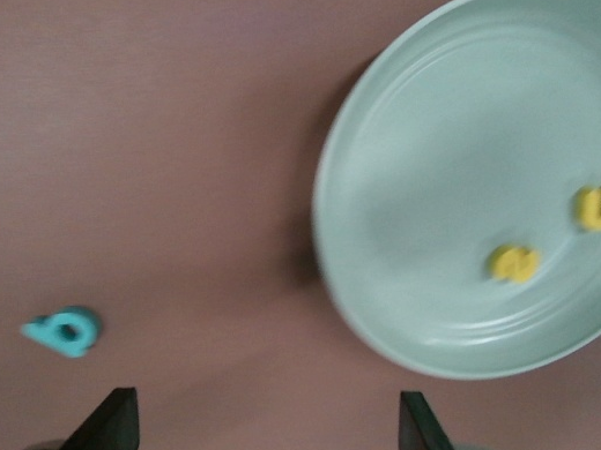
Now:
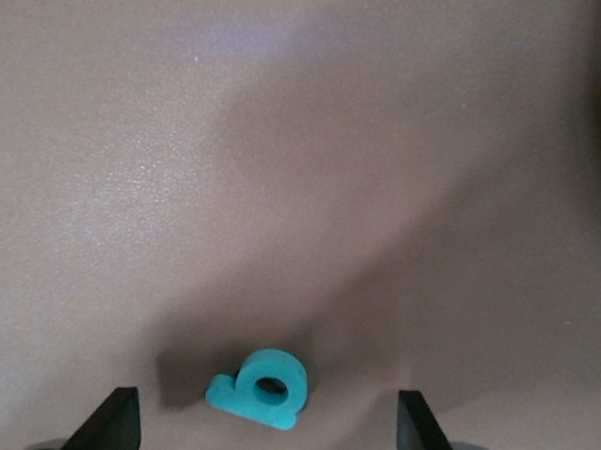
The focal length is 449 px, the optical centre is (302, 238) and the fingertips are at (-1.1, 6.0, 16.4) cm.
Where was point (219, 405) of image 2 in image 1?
[29, 336]
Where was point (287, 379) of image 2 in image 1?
[82, 327]
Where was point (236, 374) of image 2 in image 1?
[45, 317]
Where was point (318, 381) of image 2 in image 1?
[107, 328]
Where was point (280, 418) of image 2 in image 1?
[71, 350]
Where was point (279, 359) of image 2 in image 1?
[78, 315]
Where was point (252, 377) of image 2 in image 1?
[56, 323]
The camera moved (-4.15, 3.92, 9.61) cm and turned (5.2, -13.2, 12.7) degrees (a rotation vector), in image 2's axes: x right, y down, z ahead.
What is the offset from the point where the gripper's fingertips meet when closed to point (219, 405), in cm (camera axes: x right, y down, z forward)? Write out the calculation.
Same point in image 1: (29, 336)
Lens distortion: too large to triangulate
Depth by eye ≈ 15.0 cm
Right of the camera = (x - centre x) * depth / focal length = (219 - 302) * 15.0 / 449 = -2.8 cm
Down from the camera = (y - centre y) * depth / focal length = (405 - 238) * 15.0 / 449 = 5.6 cm
From the fingertips = (right, down, depth) - fingertips = (-2.8, 5.6, 15.0) - (-1.1, 6.0, 16.4) = (-1.7, -0.4, -1.4) cm
Would closing now pinch that exact spot? yes
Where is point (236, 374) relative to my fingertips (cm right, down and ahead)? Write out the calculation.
Same point in image 1: (45, 317)
Lens distortion: too large to triangulate
Depth by eye ≈ 15.5 cm
Right of the camera = (x - centre x) * depth / focal length = (236 - 302) * 15.5 / 449 = -2.3 cm
Down from the camera = (y - centre y) * depth / focal length = (374 - 238) * 15.5 / 449 = 4.7 cm
From the fingertips = (right, down, depth) - fingertips = (-2.3, 4.7, 15.5) - (-1.1, 6.0, 16.4) = (-1.2, -1.3, -0.9) cm
Would closing now pinch that exact spot? maybe
